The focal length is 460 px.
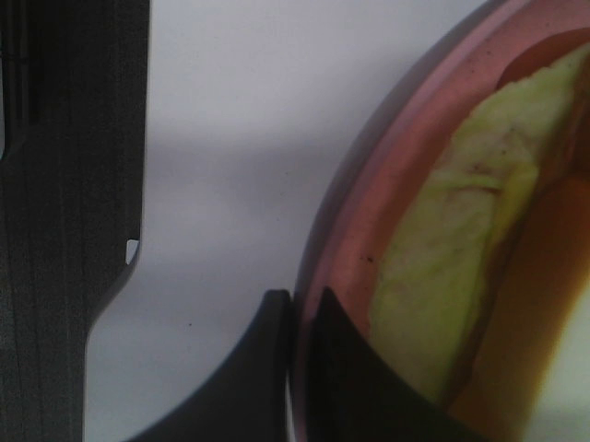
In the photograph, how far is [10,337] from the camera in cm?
99.4

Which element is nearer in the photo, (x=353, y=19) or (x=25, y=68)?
(x=353, y=19)

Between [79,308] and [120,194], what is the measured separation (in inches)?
10.84

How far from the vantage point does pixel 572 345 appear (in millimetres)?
117

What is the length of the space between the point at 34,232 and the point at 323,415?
1008mm

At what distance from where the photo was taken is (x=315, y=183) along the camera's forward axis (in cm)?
25.2

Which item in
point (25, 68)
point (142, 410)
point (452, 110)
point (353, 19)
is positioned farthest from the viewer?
point (25, 68)

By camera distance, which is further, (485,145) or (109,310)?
(109,310)

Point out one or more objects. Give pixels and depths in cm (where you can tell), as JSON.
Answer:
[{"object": "sandwich", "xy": [433, 305], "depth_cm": 12.8}, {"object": "plate", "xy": [364, 212]}]

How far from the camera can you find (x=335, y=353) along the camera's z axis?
8.5 cm

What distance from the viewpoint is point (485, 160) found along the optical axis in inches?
4.78

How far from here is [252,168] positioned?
0.24 meters

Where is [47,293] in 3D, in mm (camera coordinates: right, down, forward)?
(-522, 192, 981)

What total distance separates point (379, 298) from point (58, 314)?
104.6 cm

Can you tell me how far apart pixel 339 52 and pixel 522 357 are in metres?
0.17

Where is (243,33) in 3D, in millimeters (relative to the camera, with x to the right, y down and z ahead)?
(-24, -80, 219)

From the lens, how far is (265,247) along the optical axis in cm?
25.7

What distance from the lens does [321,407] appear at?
83mm
